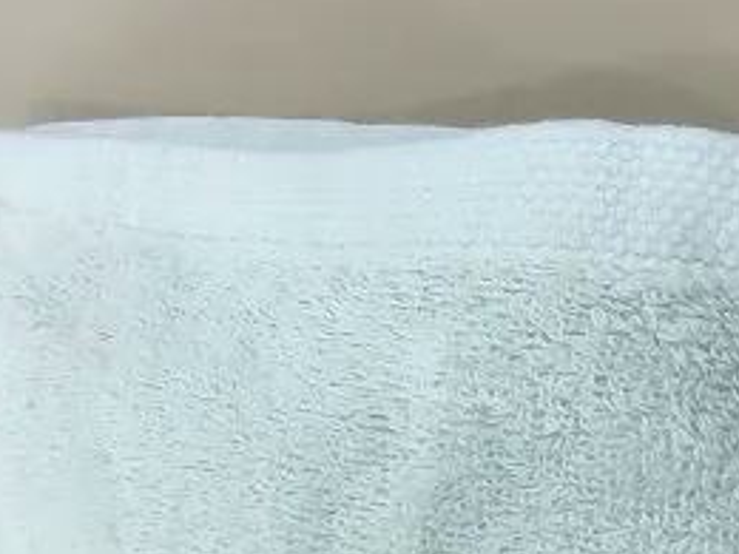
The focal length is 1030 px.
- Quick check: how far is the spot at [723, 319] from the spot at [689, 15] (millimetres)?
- Roughly 60 millimetres.
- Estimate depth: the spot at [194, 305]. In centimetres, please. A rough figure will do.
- The spot at [194, 305] sits about 16 centimetres away.
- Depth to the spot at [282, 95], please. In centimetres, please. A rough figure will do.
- It's 19 centimetres away.
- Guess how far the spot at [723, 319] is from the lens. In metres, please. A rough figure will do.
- It's 0.12 metres away.
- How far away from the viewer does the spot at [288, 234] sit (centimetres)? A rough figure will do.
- 15 centimetres from the camera.
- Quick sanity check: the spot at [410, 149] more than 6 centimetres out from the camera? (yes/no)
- yes
